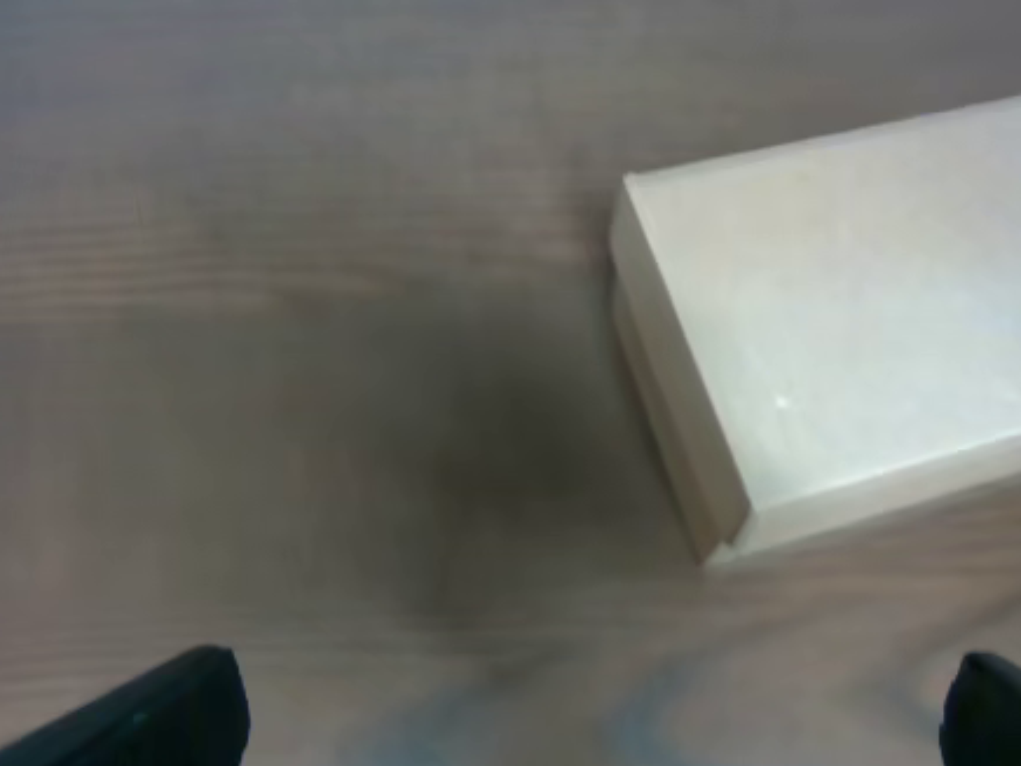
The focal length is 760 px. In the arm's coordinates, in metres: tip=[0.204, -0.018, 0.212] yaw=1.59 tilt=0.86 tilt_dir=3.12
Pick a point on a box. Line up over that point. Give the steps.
Box: at (923, 308)
Going straight down, the gripper lands at: (556, 732)
Offset right in the image ≈ 0.122 m
Offset up in the image ≈ 0.135 m
Image right, in the arm's axes = (cos(yaw), sin(yaw)) = (cos(1.59), sin(1.59)) = (-0.019, 1.000)
Image up, in the arm's axes = (-sin(yaw), cos(yaw)) = (-1.000, -0.019)
Move = offset right * image right + offset up * image up = 0.122 * (-0.019, 1.000) + 0.135 * (-1.000, -0.019) = (-0.137, 0.119) m
New position = tip + move = (0.204, -0.018) + (-0.137, 0.119) = (0.067, 0.101) m
Distance to move = sqrt((-0.137)^2 + 0.119^2) = 0.181 m
Lined up before the move (within 0.02 m)? 0.181 >= 0.02, so no
